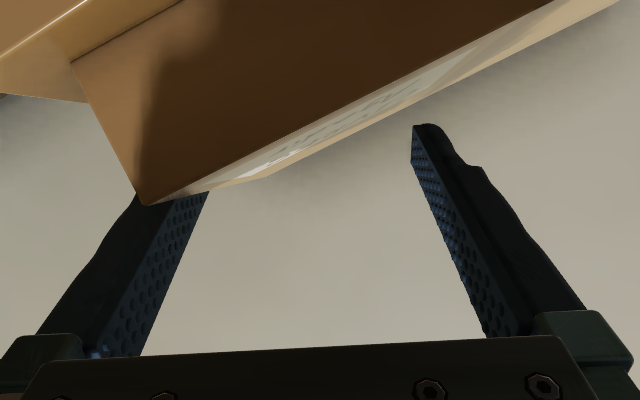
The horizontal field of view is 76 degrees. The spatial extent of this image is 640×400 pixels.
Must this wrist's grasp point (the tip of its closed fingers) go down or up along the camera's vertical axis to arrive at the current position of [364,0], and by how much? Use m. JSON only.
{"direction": "up", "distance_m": 0.020}

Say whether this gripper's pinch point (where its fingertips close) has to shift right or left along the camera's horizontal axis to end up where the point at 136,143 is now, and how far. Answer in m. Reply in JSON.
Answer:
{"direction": "left", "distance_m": 0.036}

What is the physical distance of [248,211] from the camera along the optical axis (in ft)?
0.83

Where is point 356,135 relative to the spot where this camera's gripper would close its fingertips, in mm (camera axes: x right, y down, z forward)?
(25, -17, 70)

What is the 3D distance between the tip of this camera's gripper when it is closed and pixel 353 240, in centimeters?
9.4

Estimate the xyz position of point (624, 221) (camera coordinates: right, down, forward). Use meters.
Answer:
(0.166, 0.012, 0.223)

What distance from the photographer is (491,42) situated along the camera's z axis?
0.10 metres

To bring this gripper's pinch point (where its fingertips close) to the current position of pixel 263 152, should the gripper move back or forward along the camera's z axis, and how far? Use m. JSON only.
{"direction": "back", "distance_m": 0.069}

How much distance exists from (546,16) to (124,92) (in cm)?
10.4

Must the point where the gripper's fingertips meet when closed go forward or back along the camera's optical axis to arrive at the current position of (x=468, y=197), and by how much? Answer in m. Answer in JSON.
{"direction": "back", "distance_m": 0.054}

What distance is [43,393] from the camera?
59 millimetres

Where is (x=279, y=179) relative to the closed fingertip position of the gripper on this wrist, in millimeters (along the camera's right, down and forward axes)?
(-21, 8, 80)

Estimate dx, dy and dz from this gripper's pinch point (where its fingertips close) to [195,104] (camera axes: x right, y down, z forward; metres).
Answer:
(-0.023, 0.000, -0.080)

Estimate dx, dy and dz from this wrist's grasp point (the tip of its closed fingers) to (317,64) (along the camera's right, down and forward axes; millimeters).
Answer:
(3, -8, -83)

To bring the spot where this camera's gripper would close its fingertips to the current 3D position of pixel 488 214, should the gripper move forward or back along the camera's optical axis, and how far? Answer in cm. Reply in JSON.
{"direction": "back", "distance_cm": 6.1}

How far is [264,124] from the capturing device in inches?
3.40

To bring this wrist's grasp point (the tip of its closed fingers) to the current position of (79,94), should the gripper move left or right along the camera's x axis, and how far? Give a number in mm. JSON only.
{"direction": "left", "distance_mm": 58}

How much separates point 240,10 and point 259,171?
0.259ft

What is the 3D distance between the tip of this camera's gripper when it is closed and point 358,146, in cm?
7.6

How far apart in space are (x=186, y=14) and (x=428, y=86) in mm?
92
